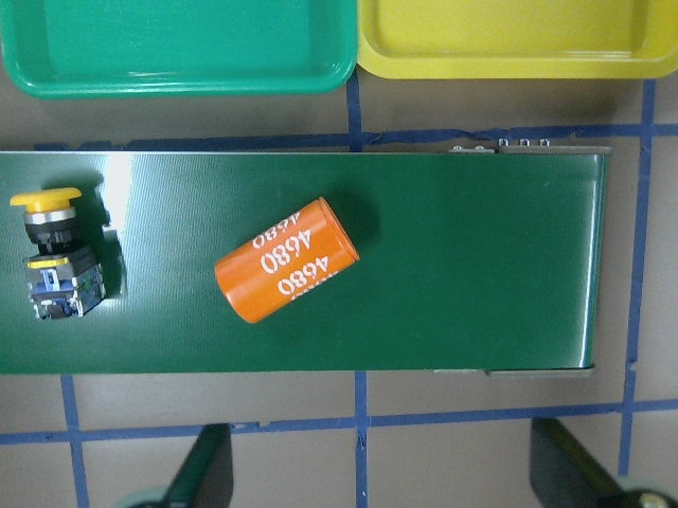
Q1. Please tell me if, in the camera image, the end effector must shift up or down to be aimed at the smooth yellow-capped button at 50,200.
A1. up

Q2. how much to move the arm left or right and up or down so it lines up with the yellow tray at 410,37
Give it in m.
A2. right: 0.040 m / up: 0.198 m

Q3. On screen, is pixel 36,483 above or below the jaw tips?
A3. below

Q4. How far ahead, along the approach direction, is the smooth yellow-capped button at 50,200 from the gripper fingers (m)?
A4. approximately 0.149 m

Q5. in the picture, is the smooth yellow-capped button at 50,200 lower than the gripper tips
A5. no

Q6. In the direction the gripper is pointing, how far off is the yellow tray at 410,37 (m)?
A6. approximately 0.238 m

